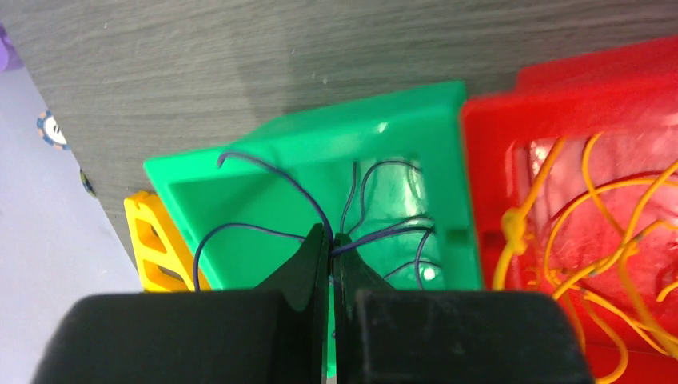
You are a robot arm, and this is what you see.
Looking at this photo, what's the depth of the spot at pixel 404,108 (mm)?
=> Roughly 88 mm from the viewpoint.
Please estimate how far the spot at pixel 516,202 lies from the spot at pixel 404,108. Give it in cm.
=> The distance is about 3.5 cm.
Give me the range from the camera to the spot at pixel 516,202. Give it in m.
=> 0.078 m, roughly.
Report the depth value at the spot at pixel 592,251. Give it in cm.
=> It's about 15.1 cm away.
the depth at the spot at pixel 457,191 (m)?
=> It's roughly 0.083 m from the lens.
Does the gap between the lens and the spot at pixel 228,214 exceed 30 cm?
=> No
